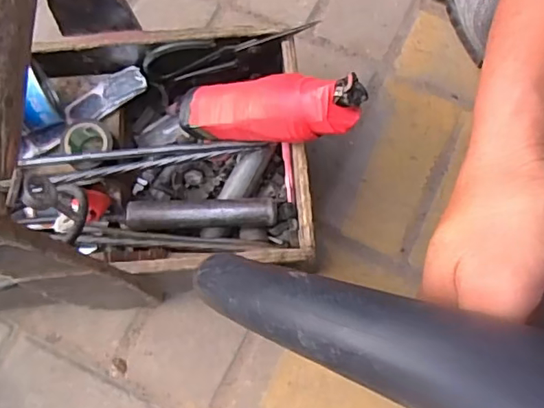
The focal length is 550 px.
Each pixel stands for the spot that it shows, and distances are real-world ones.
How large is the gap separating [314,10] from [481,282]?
513 millimetres

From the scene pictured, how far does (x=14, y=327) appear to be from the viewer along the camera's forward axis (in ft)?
1.735

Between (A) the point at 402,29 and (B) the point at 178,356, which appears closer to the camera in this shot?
(B) the point at 178,356

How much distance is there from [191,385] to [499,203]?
37.9 centimetres

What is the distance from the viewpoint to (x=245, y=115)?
17.85 inches

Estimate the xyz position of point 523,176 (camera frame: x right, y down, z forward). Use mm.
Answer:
(96, -11, 204)

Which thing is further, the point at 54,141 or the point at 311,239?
the point at 54,141

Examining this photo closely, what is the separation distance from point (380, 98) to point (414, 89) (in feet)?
0.129

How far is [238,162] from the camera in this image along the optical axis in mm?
519

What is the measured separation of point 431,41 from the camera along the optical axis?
61.1 centimetres

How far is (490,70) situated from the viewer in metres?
0.228

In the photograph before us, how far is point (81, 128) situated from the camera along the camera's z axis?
1.655 feet

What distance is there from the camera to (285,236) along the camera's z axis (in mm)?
510

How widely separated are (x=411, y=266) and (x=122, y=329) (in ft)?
0.917

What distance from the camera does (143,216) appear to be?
0.490 metres

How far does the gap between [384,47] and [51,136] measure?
366 mm

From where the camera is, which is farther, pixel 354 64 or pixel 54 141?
pixel 354 64

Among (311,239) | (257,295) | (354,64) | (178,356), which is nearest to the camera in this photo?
(257,295)

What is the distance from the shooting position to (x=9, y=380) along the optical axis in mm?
513

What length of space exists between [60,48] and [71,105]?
0.055m

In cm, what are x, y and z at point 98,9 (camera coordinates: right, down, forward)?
(-14.8, -16.8, 47.2)

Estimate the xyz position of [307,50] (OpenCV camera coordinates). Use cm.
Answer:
(4.2, -17.6, 61.4)

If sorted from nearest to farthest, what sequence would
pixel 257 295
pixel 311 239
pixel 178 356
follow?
1. pixel 257 295
2. pixel 311 239
3. pixel 178 356
